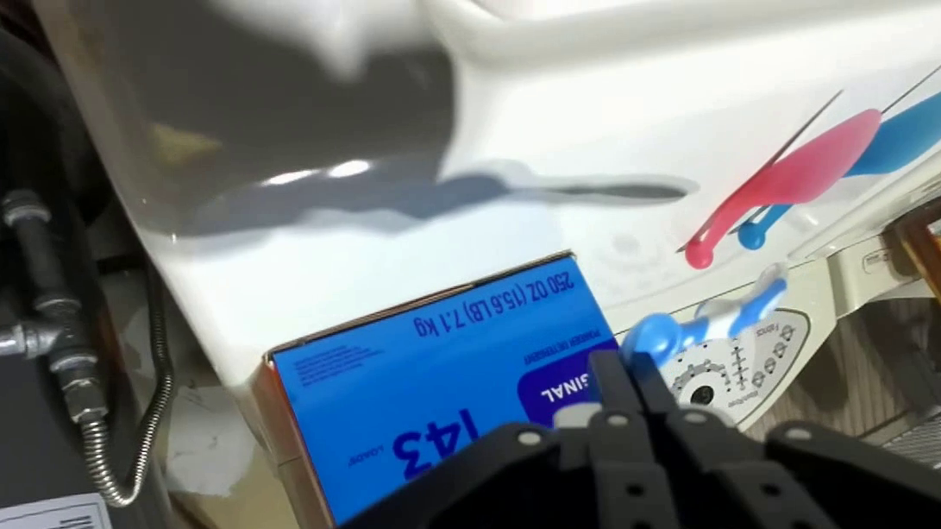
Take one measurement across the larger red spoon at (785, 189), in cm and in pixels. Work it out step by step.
True size ≈ 2.3 cm
Opposite edges: (770, 166), (794, 203)
Apparent size = √((794 − 770)² + (203 − 166)²) = 44 px
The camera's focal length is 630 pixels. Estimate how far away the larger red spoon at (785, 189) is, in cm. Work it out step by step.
Depth = focal length × true size / apparent size = 630 × 2.3 / 44 = 32.9 cm
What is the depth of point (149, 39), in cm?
13.0
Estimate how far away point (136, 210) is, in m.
0.161
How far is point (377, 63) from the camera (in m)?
0.156
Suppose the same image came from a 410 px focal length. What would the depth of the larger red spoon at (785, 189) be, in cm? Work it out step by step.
Depth = focal length × true size / apparent size = 410 × 2.3 / 44 = 21.4 cm
